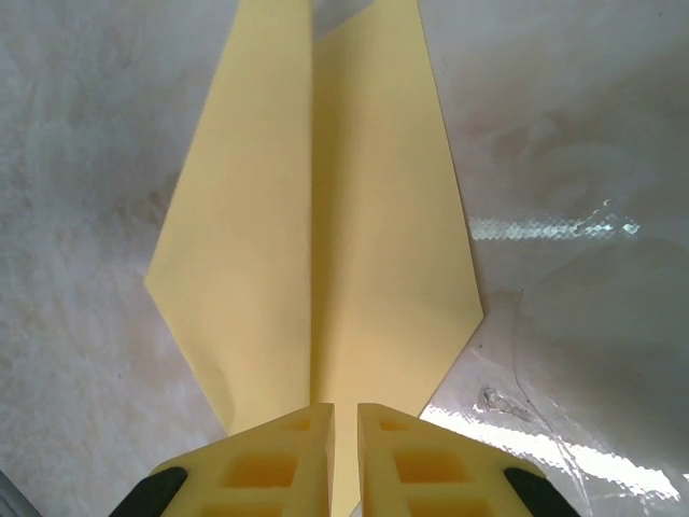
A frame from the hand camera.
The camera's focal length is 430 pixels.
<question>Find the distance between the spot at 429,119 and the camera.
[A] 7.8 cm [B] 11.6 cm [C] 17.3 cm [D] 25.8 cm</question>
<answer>B</answer>
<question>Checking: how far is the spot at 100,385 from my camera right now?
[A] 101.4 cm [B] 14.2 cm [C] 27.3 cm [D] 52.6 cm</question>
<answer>C</answer>
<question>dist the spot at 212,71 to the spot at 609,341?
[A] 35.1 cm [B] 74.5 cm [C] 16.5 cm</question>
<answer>C</answer>
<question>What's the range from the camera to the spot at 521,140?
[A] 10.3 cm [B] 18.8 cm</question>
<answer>A</answer>
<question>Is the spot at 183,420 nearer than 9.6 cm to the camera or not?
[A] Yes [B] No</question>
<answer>B</answer>
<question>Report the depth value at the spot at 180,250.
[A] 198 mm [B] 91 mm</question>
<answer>A</answer>
